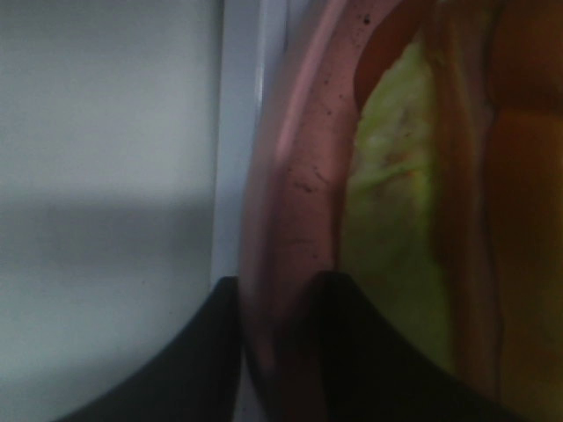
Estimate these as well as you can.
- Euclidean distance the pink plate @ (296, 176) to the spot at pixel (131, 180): 7.4 centimeters
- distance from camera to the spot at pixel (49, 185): 14.0 centimeters
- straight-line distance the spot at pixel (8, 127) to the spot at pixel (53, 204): 2.6 centimeters
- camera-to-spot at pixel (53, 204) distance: 14.1 centimeters
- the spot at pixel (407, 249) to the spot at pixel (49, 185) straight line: 11.0 centimeters
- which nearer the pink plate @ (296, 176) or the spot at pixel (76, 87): the pink plate @ (296, 176)
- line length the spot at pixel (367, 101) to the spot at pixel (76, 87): 9.3 centimeters
